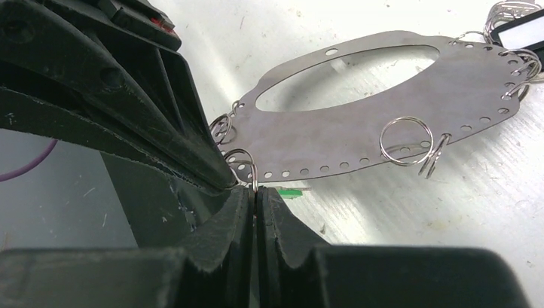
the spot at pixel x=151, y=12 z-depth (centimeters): 17
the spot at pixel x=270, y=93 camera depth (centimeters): 27
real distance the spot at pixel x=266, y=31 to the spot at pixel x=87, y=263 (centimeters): 27
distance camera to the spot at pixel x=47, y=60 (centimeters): 11
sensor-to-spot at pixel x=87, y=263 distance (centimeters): 3
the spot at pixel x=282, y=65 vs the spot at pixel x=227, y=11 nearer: spot at pixel x=282, y=65
